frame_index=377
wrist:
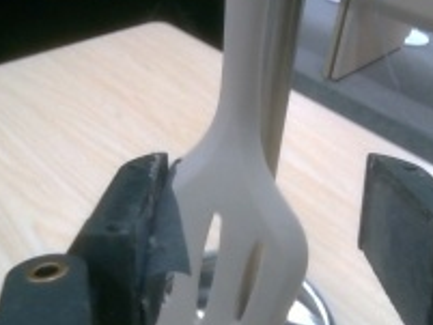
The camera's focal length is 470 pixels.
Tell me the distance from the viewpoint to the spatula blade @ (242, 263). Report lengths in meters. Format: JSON {"result_m": 0.199}
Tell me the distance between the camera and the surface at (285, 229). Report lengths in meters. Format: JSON {"result_m": 0.188}
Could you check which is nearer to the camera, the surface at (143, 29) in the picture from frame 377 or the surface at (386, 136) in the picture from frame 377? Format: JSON {"result": "surface at (143, 29) in the picture from frame 377"}
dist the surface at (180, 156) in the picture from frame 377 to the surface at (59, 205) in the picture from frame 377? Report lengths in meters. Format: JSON {"result_m": 0.129}
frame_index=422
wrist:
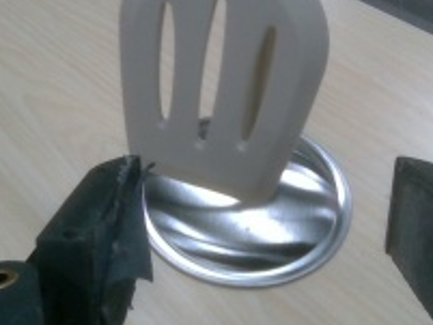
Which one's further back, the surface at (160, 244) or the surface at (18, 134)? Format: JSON {"result": "surface at (18, 134)"}
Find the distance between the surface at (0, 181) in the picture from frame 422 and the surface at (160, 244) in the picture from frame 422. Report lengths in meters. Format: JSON {"result_m": 0.119}
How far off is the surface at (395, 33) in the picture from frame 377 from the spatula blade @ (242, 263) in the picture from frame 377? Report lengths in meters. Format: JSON {"result_m": 2.310}
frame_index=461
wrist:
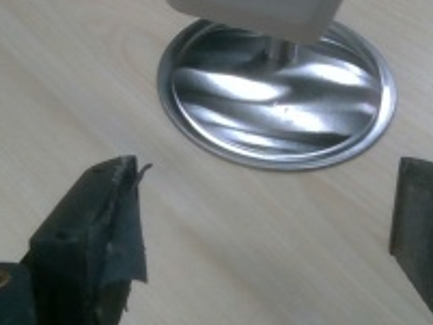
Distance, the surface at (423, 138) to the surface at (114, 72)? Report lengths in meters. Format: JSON {"result_m": 0.191}
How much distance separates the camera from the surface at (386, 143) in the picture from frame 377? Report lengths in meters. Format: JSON {"result_m": 0.528}
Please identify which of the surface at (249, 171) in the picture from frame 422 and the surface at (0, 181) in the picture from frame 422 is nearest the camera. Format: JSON {"result": "surface at (249, 171) in the picture from frame 422"}
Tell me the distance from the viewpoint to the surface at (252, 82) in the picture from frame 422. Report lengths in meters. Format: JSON {"result_m": 0.178}
